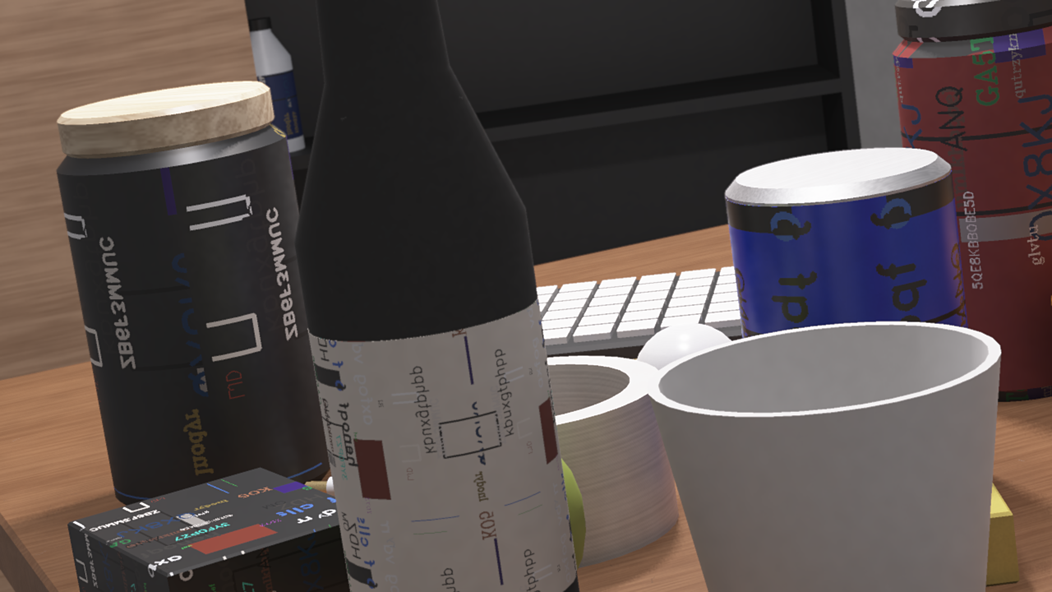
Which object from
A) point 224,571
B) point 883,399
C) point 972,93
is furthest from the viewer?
point 972,93

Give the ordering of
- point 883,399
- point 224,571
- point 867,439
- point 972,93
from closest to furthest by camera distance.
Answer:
point 867,439, point 883,399, point 224,571, point 972,93

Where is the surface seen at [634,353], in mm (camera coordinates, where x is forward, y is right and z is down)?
(982, 46, 24)

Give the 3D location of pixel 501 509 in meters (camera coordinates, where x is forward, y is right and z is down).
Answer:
(0.582, -0.006, 0.054)

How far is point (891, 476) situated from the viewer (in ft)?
1.850

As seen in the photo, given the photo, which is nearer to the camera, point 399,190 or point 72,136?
point 399,190

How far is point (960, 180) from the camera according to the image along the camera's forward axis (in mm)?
843

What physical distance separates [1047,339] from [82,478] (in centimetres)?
38.7

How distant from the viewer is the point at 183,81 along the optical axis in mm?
1939

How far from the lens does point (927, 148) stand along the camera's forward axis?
849 millimetres

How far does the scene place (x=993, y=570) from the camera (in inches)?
26.43

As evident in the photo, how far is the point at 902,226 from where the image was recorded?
730mm

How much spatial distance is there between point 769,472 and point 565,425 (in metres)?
0.173

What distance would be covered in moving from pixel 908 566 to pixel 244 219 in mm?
345

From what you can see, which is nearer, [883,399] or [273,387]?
[883,399]

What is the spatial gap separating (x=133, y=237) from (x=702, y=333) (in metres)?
0.211

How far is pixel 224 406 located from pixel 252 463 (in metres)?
0.024

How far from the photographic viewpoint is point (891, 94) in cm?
479.4

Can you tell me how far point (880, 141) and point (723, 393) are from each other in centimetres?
427.5

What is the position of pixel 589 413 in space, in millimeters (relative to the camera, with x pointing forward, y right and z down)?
(740, 20, 37)

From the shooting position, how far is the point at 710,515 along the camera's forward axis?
1.922 ft

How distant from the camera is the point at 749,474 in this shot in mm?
570
